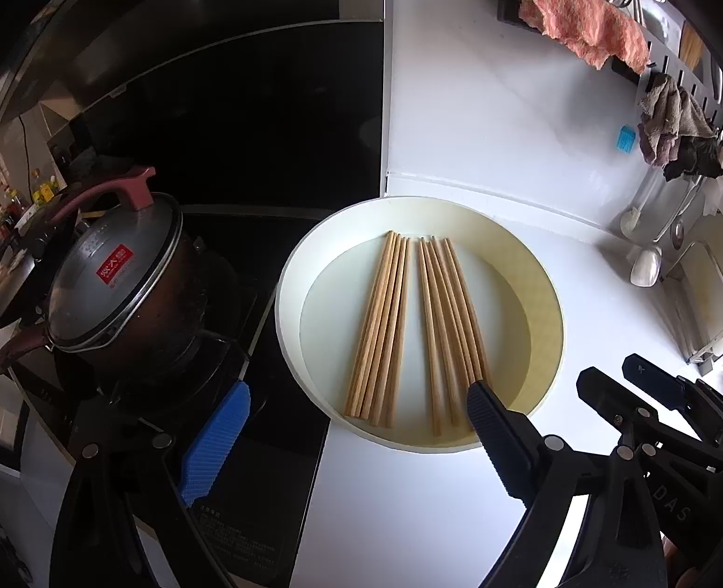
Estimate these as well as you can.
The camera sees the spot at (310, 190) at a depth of 39.8 cm.
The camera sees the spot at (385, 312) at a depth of 29.9 cm.
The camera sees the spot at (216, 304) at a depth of 27.5 cm.
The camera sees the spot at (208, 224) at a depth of 43.1 cm.
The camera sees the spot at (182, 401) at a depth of 22.0 cm.
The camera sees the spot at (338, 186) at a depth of 38.7 cm.
